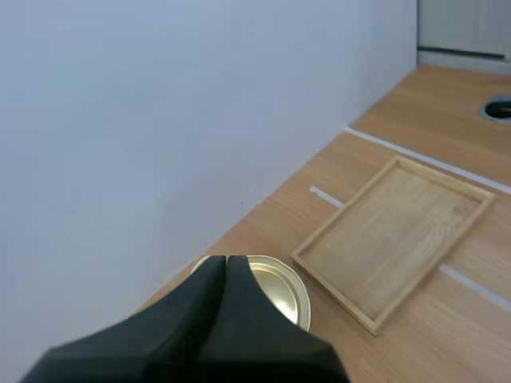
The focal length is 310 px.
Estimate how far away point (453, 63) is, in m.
0.68
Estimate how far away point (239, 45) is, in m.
0.45
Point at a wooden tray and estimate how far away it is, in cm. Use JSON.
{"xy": [373, 251], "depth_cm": 47.0}
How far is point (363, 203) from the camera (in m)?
0.54
